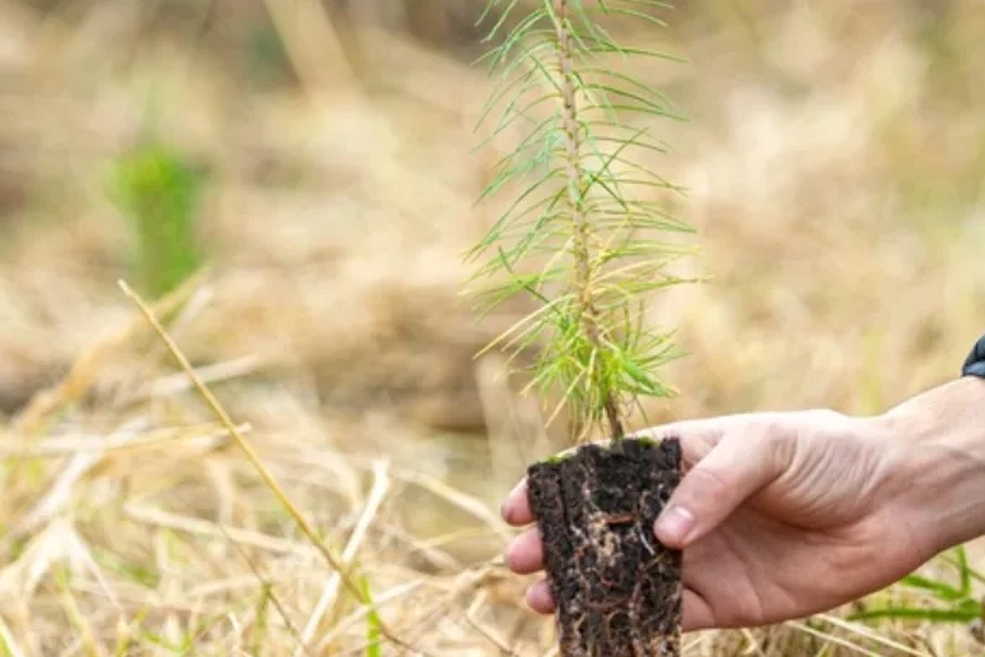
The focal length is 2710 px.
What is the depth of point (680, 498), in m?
1.209
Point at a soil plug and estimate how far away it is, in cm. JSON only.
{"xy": [616, 627], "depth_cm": 122.5}
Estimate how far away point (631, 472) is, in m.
1.212
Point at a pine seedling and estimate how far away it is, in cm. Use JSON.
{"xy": [159, 216], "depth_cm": 231.3}
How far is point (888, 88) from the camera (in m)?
3.231
